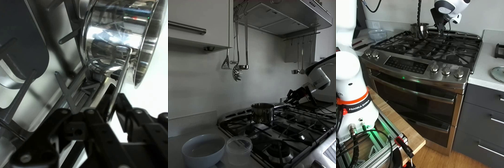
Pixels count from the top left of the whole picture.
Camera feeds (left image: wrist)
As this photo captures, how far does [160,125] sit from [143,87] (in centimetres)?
48.7

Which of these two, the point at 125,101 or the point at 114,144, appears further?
the point at 125,101

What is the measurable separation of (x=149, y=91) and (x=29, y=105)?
0.371m

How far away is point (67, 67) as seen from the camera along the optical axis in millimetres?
437

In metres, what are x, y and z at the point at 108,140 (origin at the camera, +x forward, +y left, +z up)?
(0.089, -0.013, -0.029)

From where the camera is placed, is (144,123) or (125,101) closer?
(144,123)

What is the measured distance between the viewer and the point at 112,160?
0.073 m

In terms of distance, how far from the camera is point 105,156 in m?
0.077

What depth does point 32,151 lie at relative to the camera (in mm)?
85

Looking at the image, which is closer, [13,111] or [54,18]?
[13,111]

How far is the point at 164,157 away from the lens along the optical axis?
7.6cm

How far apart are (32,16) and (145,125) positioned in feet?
0.728

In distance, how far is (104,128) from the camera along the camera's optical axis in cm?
9.9

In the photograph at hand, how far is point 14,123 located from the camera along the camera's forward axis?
258 millimetres

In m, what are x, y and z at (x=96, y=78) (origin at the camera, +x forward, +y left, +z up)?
(0.439, -0.031, 0.014)

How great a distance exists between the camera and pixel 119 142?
0.291 ft

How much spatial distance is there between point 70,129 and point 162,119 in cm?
6.4
